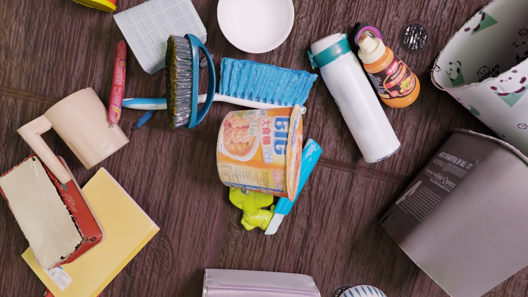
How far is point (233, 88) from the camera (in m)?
0.59
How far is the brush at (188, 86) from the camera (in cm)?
56.3
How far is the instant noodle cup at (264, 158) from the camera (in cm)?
59.7
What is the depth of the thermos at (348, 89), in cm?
64.3
